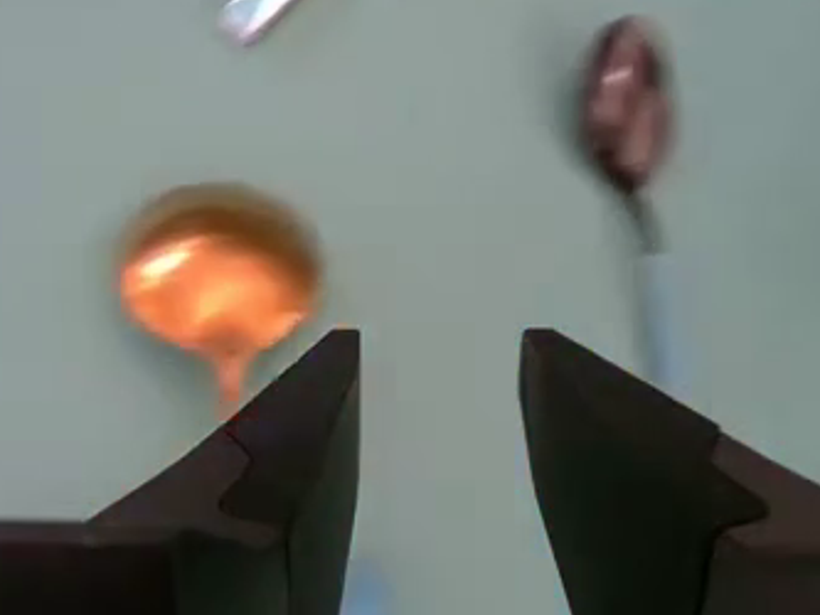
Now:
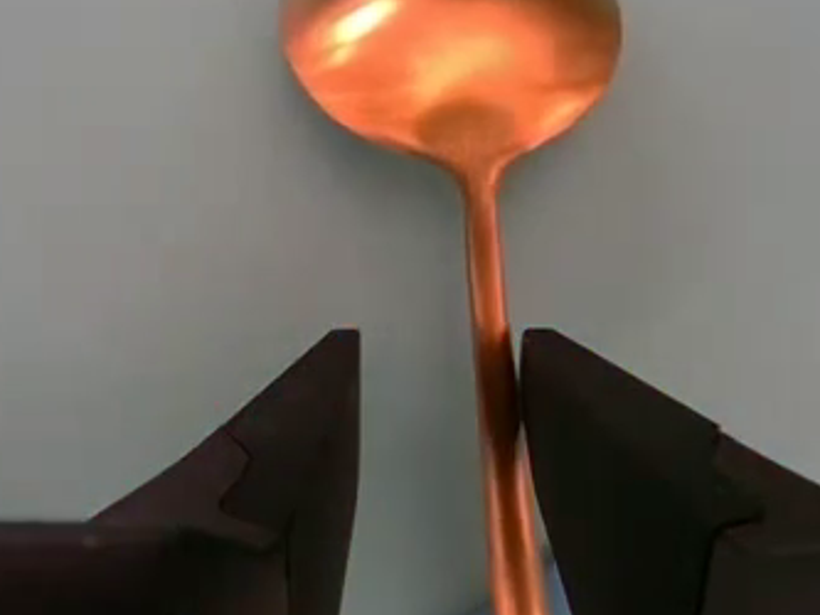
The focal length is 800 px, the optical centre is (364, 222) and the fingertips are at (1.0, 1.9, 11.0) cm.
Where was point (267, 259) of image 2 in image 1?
[95, 427]
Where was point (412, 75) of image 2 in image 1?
[193, 299]
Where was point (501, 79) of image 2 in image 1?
[246, 304]
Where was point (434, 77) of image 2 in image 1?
[206, 301]
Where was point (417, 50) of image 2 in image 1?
[198, 283]
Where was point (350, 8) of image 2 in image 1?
[160, 254]
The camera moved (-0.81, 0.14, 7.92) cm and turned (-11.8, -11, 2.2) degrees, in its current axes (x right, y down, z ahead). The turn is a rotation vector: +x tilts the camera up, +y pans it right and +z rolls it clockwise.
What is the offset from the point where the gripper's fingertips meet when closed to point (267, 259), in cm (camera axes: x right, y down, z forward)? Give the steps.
Match in image 1: (95, 427)
Lens distortion: small
Without the rotation = (95, 427) rotated by (11.8, 11, -2.2) degrees = (268, 259)
Shift in x = 268 − 267 = 1 px, too small to triangulate
Estimated depth ≈ 13.2 cm
Right of the camera = (x − centre x) × depth ÷ focal length = (267 − 364) × 13.2 ÷ 800 = -1.6 cm
Down from the camera = (y − centre y) × depth ÷ focal length = (259 − 222) × 13.2 ÷ 800 = 0.6 cm
From the fingertips = (right, down, depth) − fingertips = (-1.6, 0.6, 13.2) − (1.0, 1.9, 11.0) = (-2.6, -1.3, 2.2) cm
Between the fingers? no
